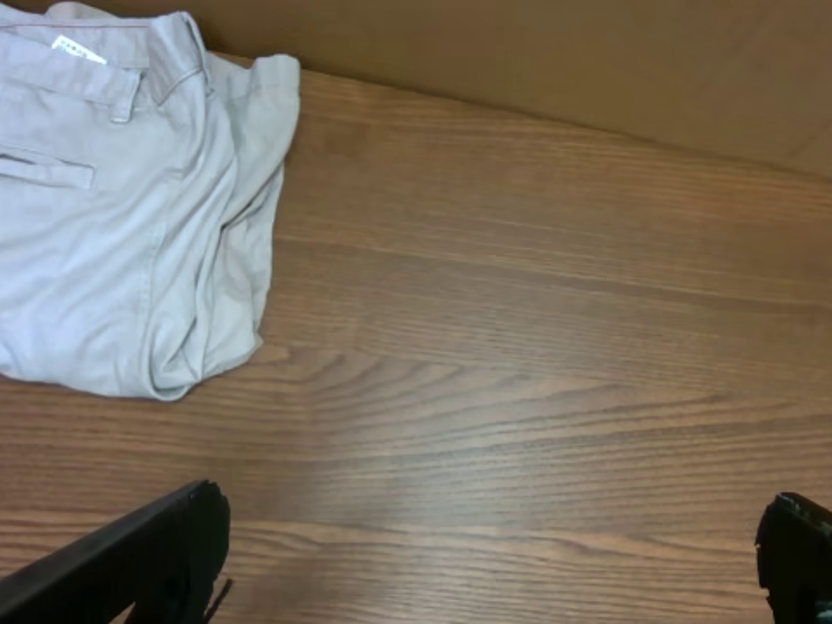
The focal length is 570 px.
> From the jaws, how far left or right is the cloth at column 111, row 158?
Something like 27.7cm to the left.
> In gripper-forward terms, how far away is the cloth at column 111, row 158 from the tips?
The cloth at column 111, row 158: 33.4cm.
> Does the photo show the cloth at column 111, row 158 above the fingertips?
Yes.
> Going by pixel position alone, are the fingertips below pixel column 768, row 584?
No.
